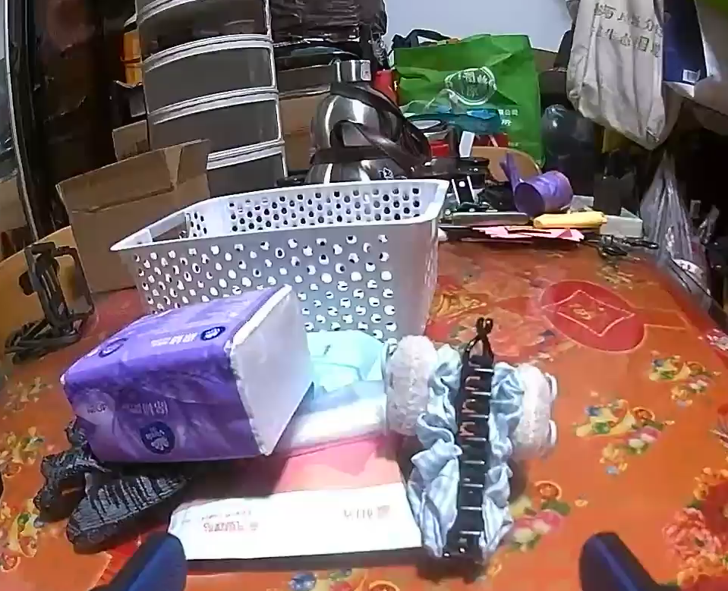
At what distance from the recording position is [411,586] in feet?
0.646

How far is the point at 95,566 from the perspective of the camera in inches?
8.43

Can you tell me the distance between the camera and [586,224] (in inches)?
26.79

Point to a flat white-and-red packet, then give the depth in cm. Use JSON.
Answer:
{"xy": [305, 515], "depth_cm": 22.1}

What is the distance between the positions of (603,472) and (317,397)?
19.4 centimetres

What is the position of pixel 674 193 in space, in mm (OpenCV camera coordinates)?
(626, -246, 797)

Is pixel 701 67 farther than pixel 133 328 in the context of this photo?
Yes

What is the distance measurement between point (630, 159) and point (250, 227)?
94.1cm

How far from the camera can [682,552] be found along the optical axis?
0.183m

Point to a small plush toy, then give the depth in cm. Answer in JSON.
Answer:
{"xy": [537, 409], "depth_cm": 22.3}

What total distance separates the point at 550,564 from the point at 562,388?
0.549ft

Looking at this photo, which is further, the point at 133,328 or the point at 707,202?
the point at 707,202

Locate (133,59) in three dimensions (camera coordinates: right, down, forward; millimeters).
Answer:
(-701, -773, 1193)

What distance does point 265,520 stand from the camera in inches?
8.70

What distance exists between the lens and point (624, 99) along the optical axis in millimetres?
768

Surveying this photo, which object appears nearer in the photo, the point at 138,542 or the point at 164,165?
the point at 138,542

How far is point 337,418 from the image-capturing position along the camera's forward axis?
11.07 inches

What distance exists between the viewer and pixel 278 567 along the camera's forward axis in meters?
0.213

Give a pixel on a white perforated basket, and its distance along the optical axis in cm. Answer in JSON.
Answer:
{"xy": [305, 249], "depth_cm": 36.0}

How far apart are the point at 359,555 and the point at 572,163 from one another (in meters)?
1.226

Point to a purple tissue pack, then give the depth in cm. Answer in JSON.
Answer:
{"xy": [184, 394], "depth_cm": 21.4}
